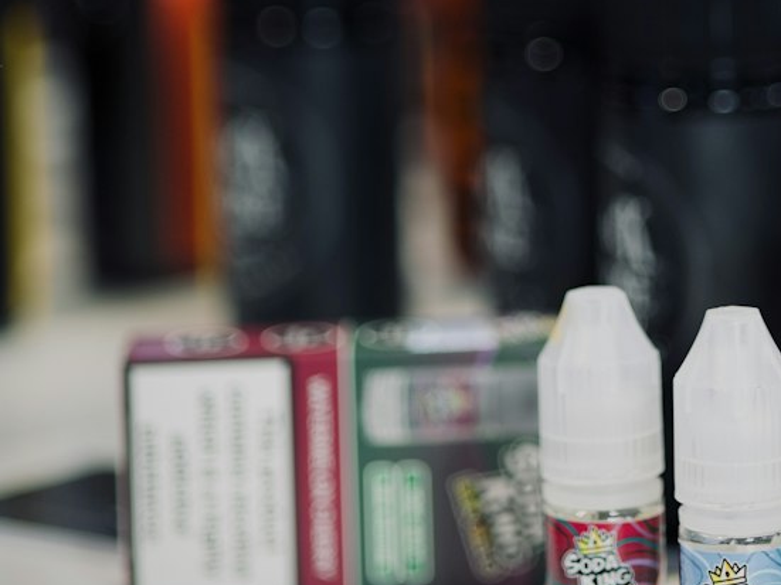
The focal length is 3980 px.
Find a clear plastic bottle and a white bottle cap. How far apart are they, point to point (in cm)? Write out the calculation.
Clear plastic bottle: pixel (739, 527), depth ≈ 66.4 cm
White bottle cap: pixel (736, 429), depth ≈ 66.2 cm
Gap across the image ≈ 1.6 cm
Depth gap = 66.4 − 66.2 = 0.2 cm
Straight-line distance = √(gap across the image² + depth gap²) = √(1.6² + 0.2²) = 1.6 cm
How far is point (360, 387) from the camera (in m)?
0.736
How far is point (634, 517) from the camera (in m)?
0.680
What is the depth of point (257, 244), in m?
0.864
